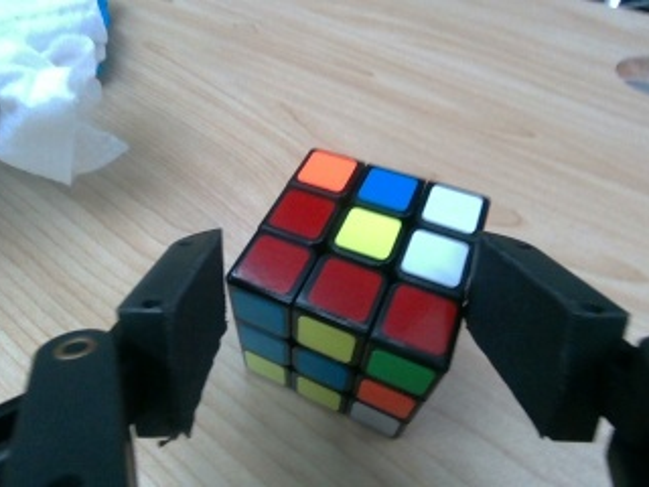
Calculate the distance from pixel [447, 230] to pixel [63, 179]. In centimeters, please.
The segment joining pixel [447, 230] and pixel [63, 179] has a length of 14.3 centimeters.
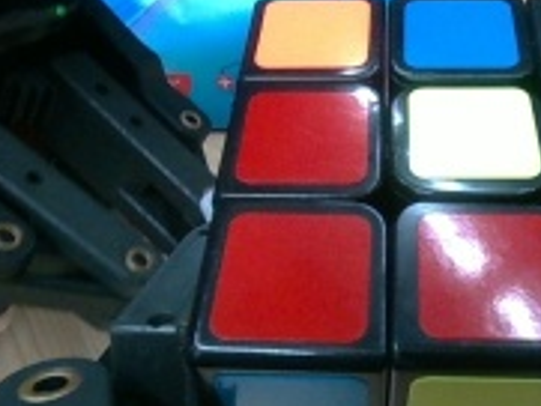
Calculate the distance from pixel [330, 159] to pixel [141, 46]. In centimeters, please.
The segment joining pixel [330, 159] and pixel [141, 46] has a length of 10.1 centimeters.
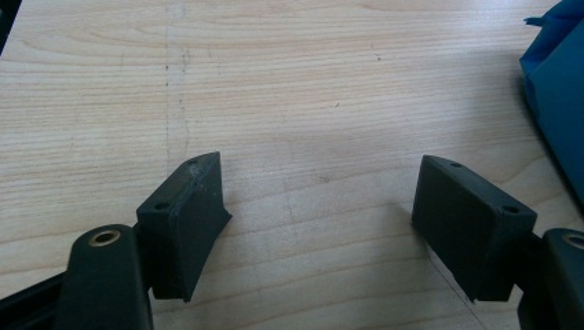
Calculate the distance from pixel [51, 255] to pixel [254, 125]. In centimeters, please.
The segment joining pixel [51, 255] and pixel [254, 125] has a length of 8.2 centimeters.
